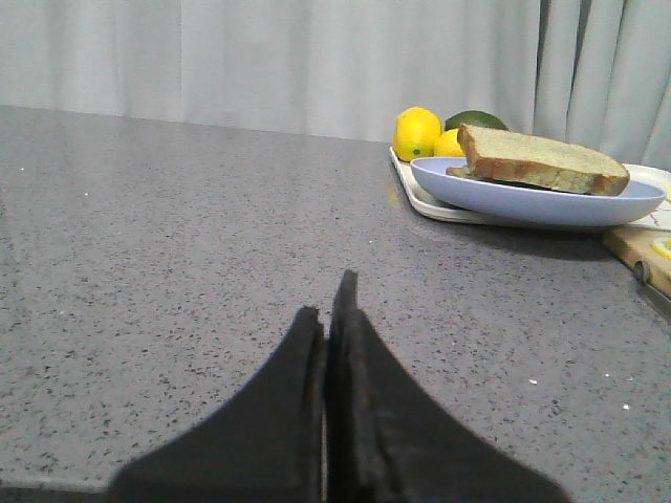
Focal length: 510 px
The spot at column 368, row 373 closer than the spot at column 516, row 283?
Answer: Yep
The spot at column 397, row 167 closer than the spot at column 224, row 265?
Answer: Nope
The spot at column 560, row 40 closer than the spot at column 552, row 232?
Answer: Nope
